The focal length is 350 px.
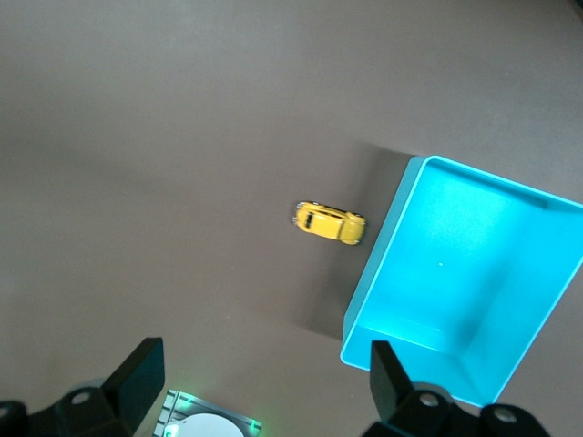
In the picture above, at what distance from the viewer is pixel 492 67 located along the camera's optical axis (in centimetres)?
48.2

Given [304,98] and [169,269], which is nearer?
[304,98]

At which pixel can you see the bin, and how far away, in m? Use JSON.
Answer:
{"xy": [379, 264], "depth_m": 0.452}

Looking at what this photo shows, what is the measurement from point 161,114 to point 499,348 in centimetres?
61.9

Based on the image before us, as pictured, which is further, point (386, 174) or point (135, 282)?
point (135, 282)

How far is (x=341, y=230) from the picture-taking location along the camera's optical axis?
537 millimetres

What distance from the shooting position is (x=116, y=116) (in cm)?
54.0

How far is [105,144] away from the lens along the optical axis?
0.55 meters

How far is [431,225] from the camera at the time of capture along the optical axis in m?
0.55

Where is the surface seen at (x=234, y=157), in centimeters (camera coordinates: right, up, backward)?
(-9.1, 9.7, -54.4)

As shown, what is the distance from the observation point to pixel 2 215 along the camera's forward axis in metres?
0.60

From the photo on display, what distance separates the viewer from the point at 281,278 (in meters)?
0.59

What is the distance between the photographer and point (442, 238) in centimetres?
55.1

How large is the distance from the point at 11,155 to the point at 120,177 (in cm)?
18.6

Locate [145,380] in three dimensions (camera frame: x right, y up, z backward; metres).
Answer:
(-0.056, -0.060, -0.131)

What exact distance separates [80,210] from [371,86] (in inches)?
20.02

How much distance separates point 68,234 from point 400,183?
56.0 centimetres
